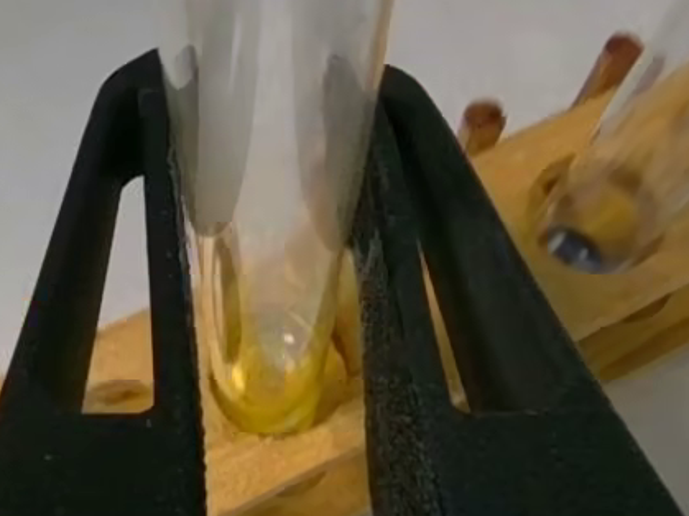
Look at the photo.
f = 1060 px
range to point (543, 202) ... 0.20 m.
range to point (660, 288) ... 0.19 m.
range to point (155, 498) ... 0.08 m.
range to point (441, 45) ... 0.30 m.
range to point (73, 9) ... 0.30 m.
